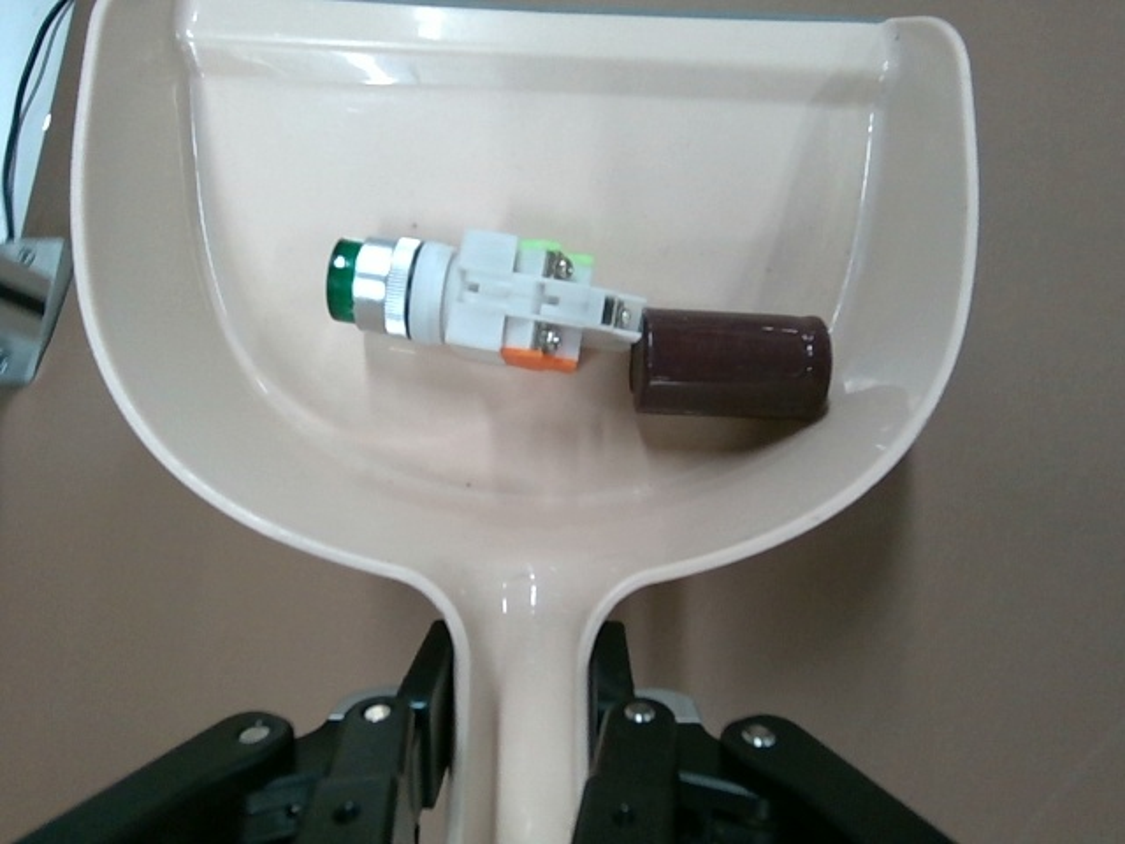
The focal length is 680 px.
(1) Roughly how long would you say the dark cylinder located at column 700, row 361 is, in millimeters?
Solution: End to end, the dark cylinder located at column 700, row 361 spans about 57 mm.
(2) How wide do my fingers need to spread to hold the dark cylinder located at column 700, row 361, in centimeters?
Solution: The width of the dark cylinder located at column 700, row 361 is 3.0 cm.
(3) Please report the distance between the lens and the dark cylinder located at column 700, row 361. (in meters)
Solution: The dark cylinder located at column 700, row 361 appears at a camera distance of 0.195 m.
